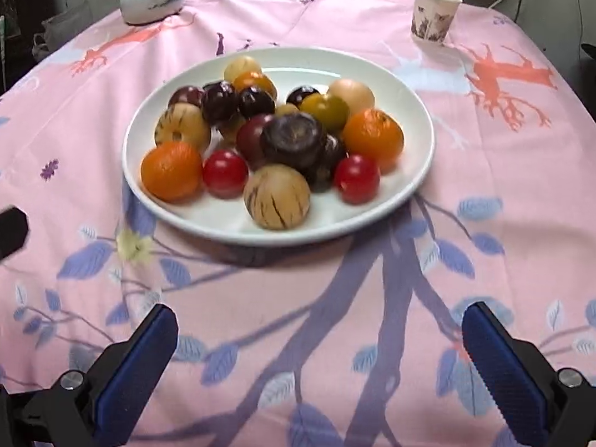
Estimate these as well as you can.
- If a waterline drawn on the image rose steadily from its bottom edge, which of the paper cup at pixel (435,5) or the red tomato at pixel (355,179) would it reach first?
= the red tomato
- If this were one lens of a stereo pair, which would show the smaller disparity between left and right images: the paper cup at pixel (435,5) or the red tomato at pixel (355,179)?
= the paper cup
